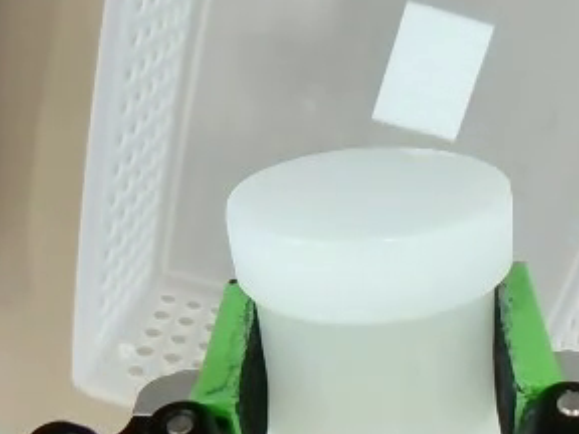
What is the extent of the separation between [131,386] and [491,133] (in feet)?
0.575

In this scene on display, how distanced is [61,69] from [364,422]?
0.735 feet

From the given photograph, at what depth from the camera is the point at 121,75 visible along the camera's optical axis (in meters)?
0.240

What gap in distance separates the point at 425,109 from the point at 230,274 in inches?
4.57

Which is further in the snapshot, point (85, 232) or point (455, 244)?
point (85, 232)

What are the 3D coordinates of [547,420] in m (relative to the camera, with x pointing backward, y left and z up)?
(-0.098, -0.037, -0.030)

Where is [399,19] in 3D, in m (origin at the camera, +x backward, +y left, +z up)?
(-0.265, -0.041, 0.074)

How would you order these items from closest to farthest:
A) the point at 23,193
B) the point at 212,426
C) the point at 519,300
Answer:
the point at 212,426 < the point at 519,300 < the point at 23,193

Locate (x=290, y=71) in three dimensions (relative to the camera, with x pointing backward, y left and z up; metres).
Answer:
(-0.281, 0.000, 0.057)

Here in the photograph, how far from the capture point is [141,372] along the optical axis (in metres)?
0.290

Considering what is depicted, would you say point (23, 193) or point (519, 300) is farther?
point (23, 193)

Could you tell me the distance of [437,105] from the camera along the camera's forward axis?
279 mm

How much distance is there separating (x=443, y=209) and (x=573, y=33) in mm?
170

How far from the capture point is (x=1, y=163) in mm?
323

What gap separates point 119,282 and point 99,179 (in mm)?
60

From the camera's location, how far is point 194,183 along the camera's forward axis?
1.022 ft

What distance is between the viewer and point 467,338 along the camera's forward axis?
12.7 centimetres

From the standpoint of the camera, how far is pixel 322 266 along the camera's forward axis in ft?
0.395

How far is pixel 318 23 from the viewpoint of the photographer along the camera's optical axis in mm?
270

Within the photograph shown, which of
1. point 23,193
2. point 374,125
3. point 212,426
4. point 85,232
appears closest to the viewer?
point 212,426

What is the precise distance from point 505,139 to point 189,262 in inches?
5.90

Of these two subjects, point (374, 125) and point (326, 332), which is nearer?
point (326, 332)

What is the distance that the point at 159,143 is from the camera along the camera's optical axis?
0.970 ft
